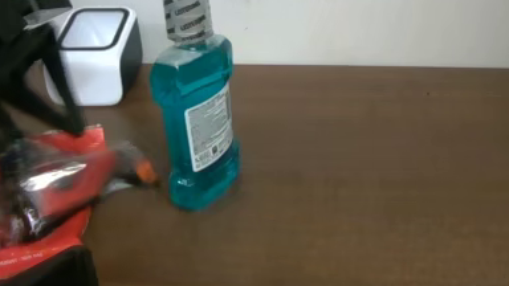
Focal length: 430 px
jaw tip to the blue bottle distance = 0.230 m
